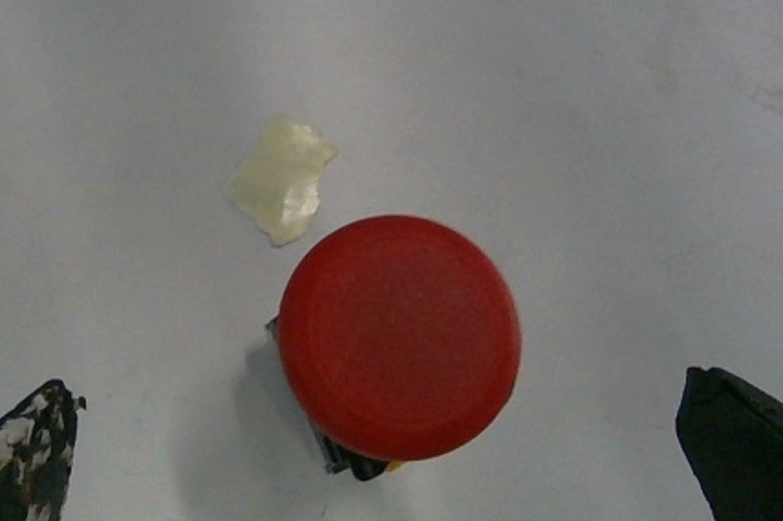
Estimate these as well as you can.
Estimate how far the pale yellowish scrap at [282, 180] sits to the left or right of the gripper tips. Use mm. Approximately 18 millimetres to the left.
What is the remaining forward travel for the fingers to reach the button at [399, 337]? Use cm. I'd say 1.2 centimetres.
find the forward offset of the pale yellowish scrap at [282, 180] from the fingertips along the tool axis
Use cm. Approx. 9.9 centimetres.
